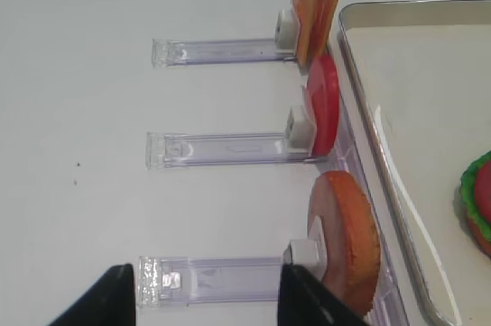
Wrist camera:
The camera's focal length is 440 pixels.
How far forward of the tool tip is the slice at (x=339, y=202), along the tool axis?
12.7 cm
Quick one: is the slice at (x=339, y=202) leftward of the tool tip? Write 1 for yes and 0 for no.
0
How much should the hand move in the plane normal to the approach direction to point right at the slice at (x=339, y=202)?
7.8 cm to the right, 3.4 cm down
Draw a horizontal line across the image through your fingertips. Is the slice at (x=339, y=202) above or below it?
above
